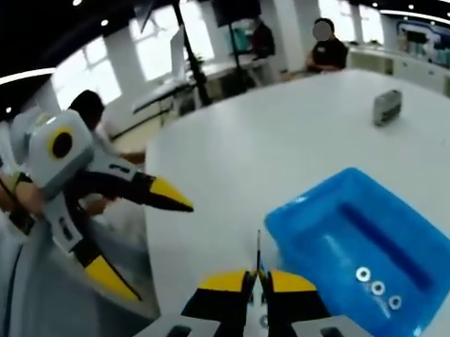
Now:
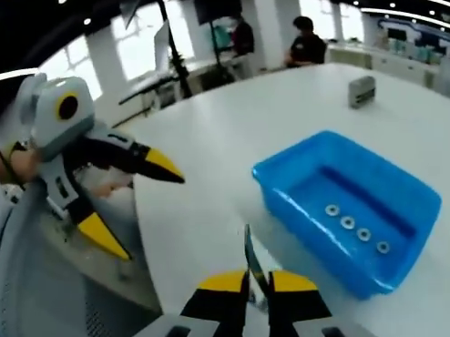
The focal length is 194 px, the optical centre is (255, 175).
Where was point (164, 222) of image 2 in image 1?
[174, 255]
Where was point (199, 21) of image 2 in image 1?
[218, 23]
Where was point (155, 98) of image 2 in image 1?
[173, 102]
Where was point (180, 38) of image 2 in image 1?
[200, 40]
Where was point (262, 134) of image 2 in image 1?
[280, 157]
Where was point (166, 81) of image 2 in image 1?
[182, 88]
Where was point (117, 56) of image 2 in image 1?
[135, 57]
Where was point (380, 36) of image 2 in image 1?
[400, 39]
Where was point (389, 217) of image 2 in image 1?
[405, 266]
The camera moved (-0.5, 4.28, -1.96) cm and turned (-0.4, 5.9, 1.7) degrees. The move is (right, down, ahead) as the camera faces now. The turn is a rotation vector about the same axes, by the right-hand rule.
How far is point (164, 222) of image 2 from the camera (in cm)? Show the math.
Same point in image 1: (174, 255)
Lens distortion: too large to triangulate
Depth ≈ 22.4 cm
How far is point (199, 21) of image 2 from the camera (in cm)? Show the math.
Same point in image 1: (218, 23)
Lens distortion: too large to triangulate
Depth ≈ 148.7 cm
